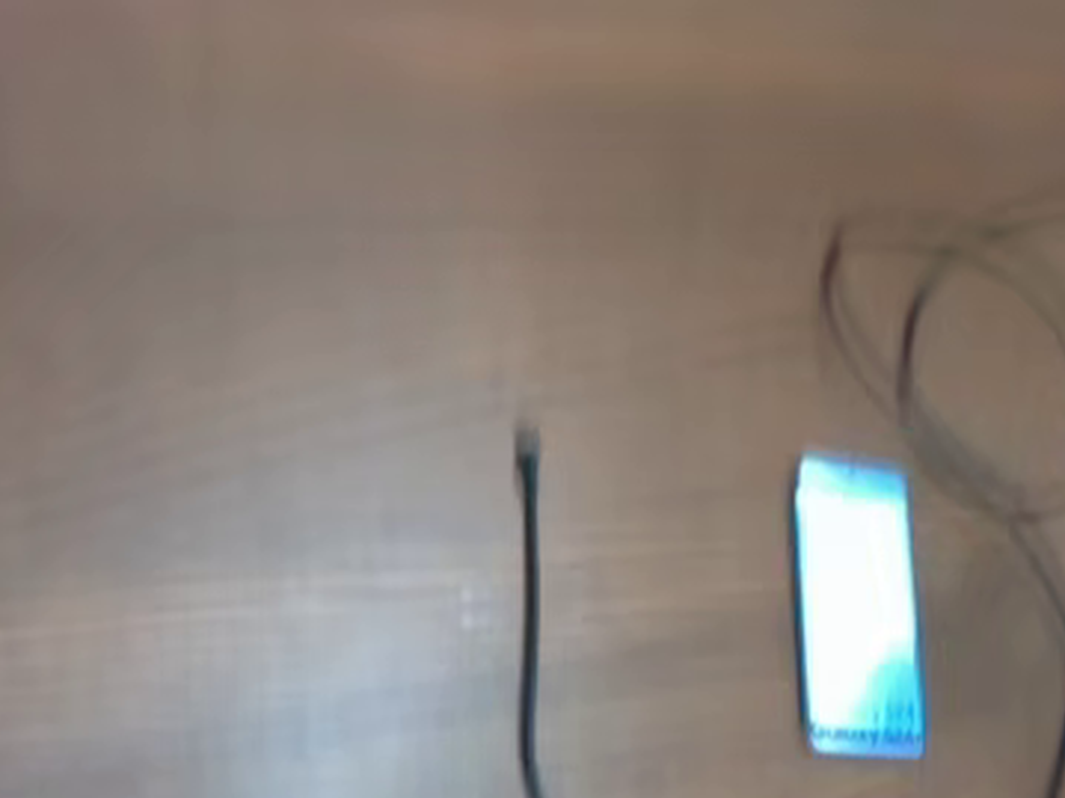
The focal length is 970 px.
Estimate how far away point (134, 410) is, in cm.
46.6
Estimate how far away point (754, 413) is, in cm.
58.1
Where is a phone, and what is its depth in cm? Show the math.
Location: (861, 677)
Edge pixels: (852, 462), (865, 755)
Size in the image = sqrt((865 - 852)^2 + (755 - 462)^2) = 293 px
Actual size ≈ 17.6 cm
Distance from the camera = focal length * actual size / size in the image = 970 * 17.6 / 293 = 58.3 cm
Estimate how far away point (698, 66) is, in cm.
66.0
